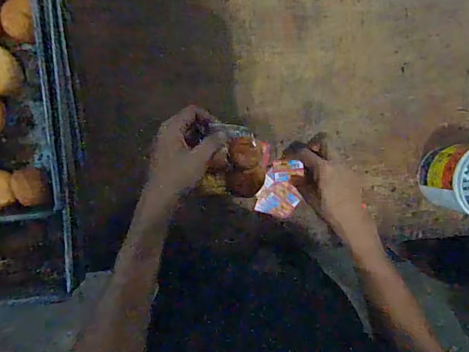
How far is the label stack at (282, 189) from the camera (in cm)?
64.3
